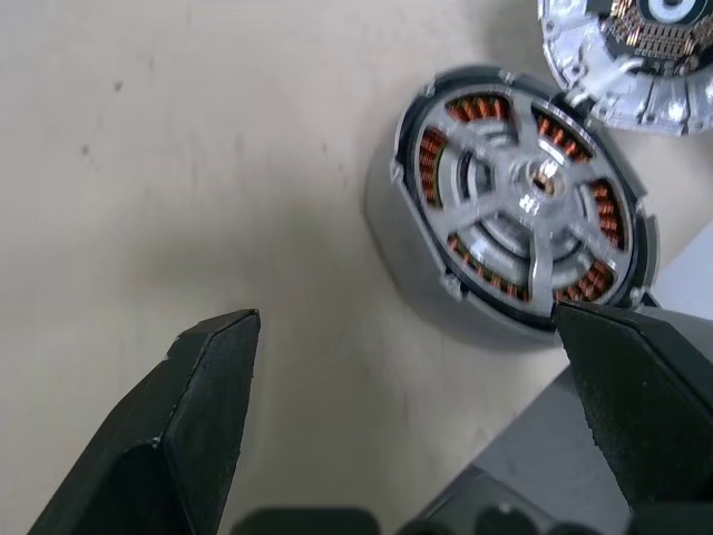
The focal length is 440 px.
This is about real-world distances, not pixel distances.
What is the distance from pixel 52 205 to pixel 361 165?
0.279ft

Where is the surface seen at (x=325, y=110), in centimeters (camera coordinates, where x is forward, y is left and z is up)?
(14.1, 1.0, 5.2)

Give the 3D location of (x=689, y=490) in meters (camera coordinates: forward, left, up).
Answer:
(0.062, -0.048, -0.032)

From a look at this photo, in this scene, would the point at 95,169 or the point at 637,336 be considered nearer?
the point at 637,336

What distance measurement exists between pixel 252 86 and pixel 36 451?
0.361 ft

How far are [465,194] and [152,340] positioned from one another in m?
0.09

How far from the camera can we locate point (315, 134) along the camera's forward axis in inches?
5.40

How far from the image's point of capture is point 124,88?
0.392 feet

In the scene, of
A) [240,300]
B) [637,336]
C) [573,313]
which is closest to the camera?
[637,336]

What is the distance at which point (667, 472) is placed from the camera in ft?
0.22

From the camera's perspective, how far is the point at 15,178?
4.08 inches

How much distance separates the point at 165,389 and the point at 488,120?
0.394 feet

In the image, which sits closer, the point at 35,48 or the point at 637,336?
the point at 637,336

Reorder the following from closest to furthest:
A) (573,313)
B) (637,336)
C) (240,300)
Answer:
(637,336), (573,313), (240,300)

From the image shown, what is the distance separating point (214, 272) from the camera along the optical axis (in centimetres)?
11.4

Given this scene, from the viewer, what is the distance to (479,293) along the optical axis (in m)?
0.11

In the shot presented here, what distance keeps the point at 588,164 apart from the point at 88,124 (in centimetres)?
15.2

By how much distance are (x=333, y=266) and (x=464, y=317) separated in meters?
0.04

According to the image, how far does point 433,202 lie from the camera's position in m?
0.12

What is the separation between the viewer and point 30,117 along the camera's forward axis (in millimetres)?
109

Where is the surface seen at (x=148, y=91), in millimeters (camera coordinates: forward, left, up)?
(122, 58, 51)

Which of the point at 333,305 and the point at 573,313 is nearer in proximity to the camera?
the point at 573,313

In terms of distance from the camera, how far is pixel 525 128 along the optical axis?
13.7 centimetres
